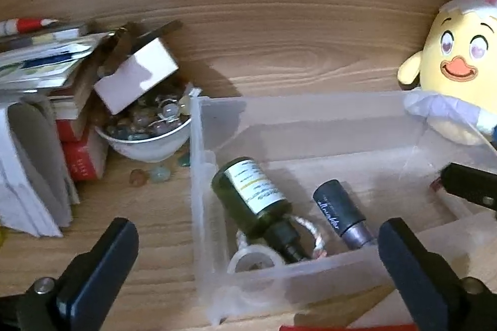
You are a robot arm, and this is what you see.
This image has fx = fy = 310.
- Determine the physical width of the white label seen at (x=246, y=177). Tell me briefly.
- I'd say 2.4 centimetres.
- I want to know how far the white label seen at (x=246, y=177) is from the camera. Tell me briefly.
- Around 22.0 centimetres.
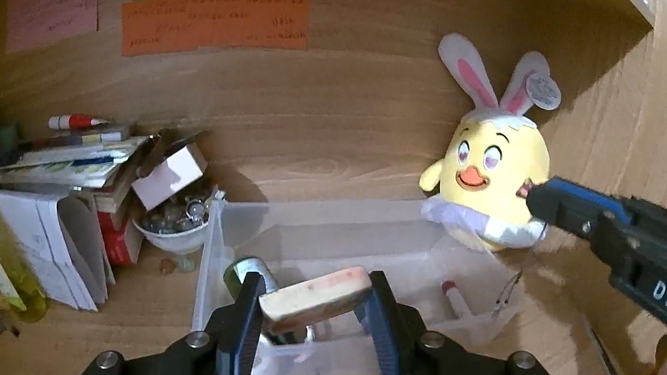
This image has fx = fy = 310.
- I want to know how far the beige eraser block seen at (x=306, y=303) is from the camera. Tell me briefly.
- Around 10.3 centimetres.
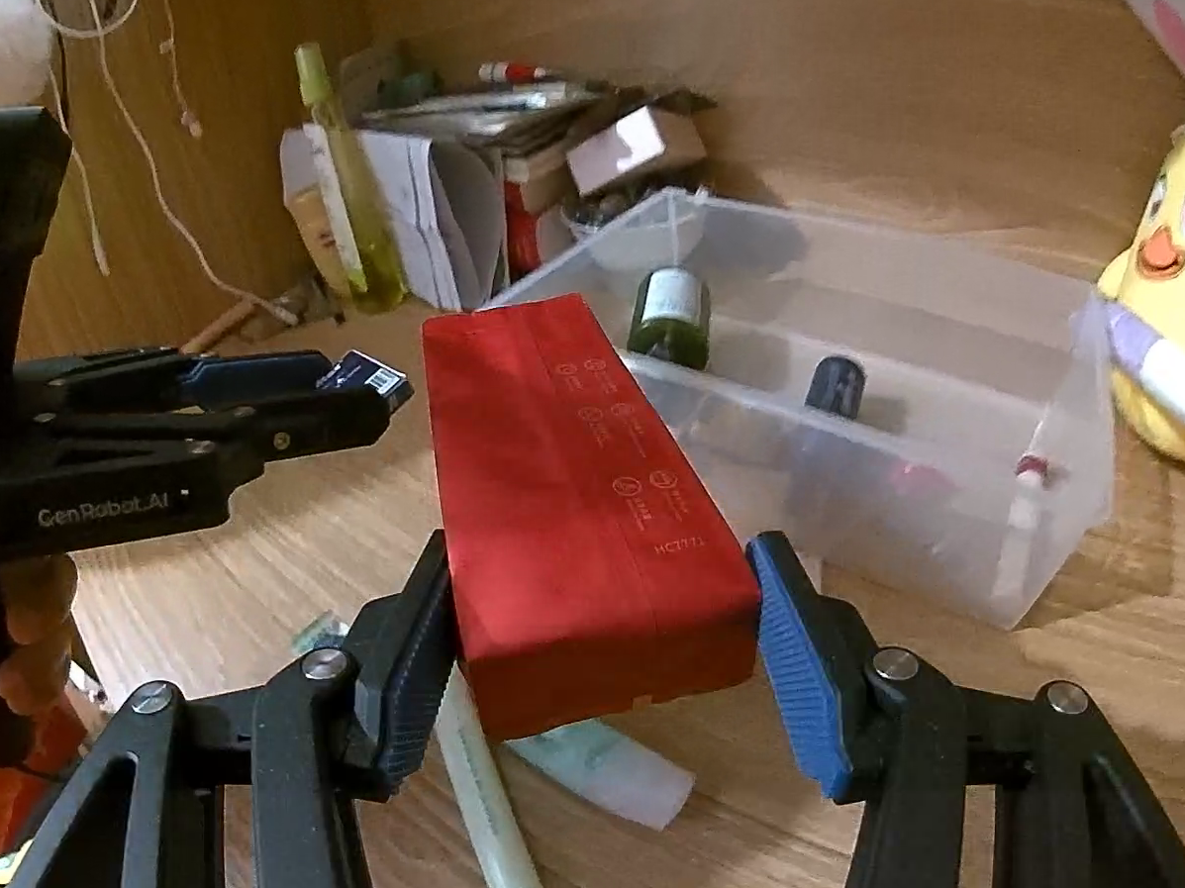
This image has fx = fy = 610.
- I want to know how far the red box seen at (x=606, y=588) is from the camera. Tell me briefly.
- Around 10.4 centimetres.
